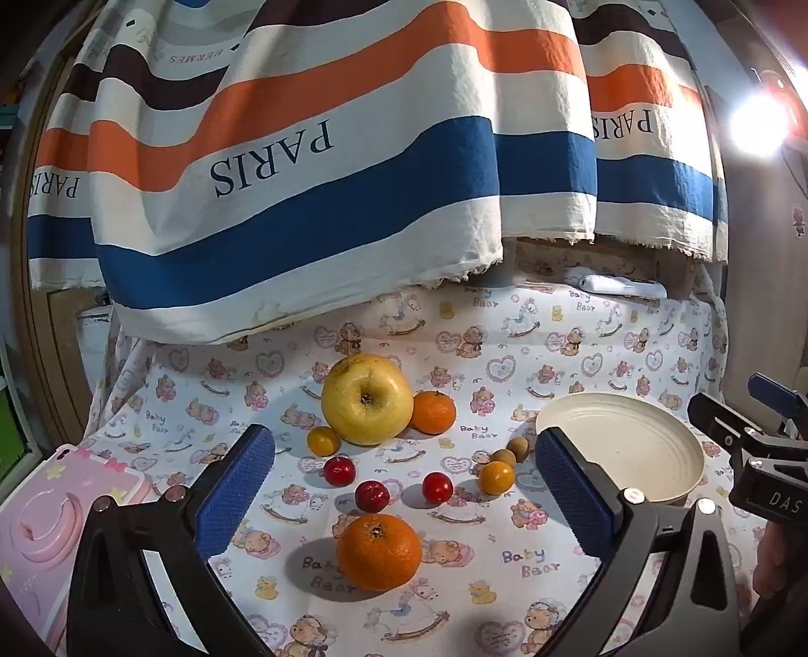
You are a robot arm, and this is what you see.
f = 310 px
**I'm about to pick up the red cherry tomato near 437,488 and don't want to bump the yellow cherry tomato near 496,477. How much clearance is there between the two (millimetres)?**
22

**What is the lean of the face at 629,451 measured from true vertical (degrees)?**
88

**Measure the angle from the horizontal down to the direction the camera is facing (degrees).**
15

